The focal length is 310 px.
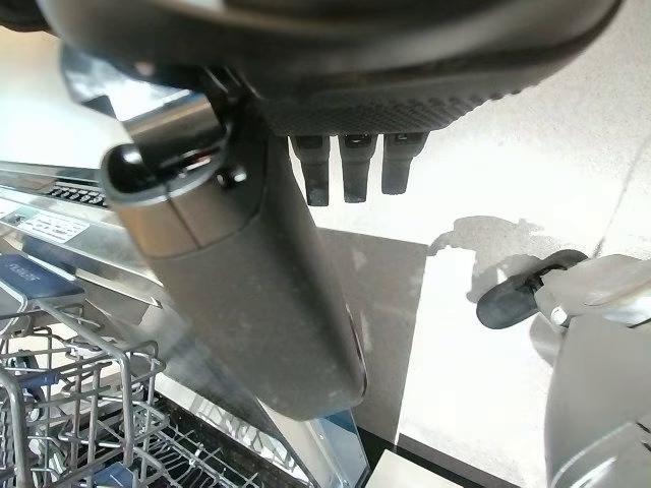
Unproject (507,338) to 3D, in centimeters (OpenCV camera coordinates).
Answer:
(33.9, 15.4, 57.5)

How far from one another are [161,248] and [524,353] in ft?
2.195

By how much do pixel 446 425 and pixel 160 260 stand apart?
29.34 inches

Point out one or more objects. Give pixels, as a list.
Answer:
- pale floor [529,153]

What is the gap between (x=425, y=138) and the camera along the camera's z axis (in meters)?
0.124

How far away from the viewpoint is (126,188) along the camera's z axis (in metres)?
0.056

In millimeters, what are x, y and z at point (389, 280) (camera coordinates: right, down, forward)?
(133, 51, 633)

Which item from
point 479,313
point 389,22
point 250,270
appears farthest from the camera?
point 479,313

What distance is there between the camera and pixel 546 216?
51.4 cm

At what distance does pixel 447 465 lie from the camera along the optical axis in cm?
67.6

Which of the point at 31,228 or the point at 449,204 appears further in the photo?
the point at 449,204

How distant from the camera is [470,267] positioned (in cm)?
57.4

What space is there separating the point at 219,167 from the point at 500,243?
1.951 feet

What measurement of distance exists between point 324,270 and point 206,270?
3.1 centimetres

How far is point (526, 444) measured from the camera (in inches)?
23.18

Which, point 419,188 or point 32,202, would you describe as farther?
point 419,188

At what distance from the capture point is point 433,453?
2.263ft

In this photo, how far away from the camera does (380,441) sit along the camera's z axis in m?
0.731
